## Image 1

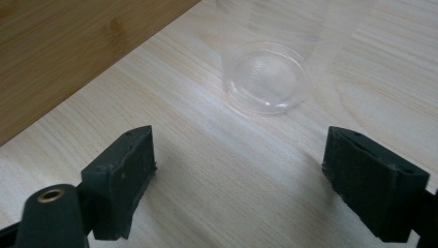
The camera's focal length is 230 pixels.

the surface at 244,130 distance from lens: 0.11 metres
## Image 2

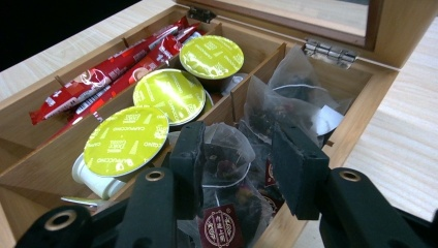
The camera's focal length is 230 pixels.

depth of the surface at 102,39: 0.38 metres
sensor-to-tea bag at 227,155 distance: 0.13 metres
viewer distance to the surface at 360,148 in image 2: 0.20 metres
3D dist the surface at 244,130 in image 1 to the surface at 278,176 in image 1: 0.03 metres
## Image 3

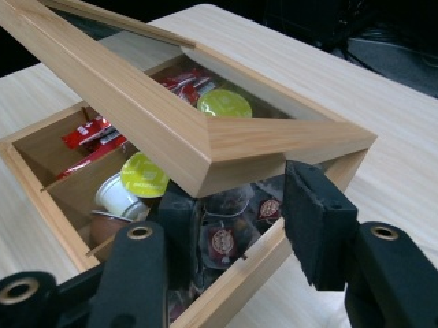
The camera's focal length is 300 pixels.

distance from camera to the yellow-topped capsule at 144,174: 0.22 metres
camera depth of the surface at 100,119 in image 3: 0.26 metres
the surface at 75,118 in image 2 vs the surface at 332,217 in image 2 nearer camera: the surface at 332,217 in image 2
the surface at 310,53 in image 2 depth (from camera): 0.17 metres
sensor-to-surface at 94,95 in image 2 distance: 0.18 metres
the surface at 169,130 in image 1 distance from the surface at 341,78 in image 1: 0.10 metres
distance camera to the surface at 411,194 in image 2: 0.17 metres
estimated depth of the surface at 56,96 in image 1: 0.12 metres
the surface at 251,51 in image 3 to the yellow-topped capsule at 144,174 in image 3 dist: 0.36 metres
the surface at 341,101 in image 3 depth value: 0.42 metres
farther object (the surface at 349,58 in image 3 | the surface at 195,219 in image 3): the surface at 349,58 in image 3
